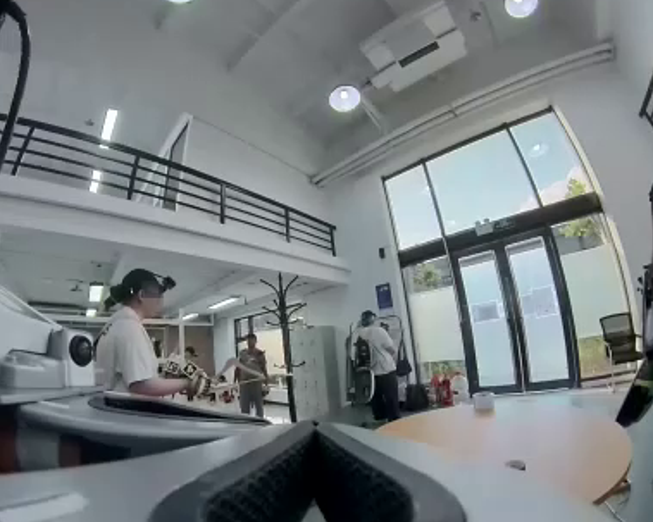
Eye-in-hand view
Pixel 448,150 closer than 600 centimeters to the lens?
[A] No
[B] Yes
B
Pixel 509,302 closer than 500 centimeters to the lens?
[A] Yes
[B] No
A
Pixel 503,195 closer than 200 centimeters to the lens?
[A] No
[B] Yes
A
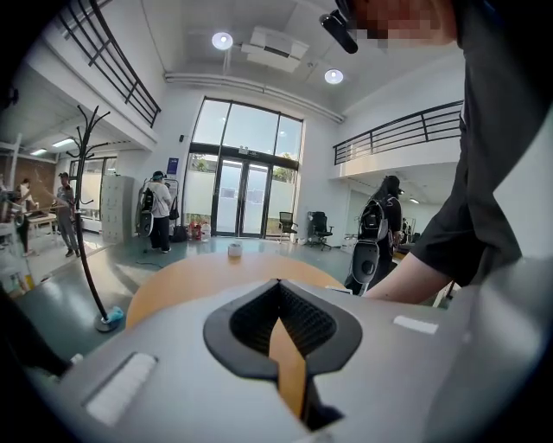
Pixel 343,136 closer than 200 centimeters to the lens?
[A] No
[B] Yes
A
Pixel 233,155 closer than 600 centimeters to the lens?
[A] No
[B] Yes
B
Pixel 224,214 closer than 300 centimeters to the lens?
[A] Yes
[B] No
B
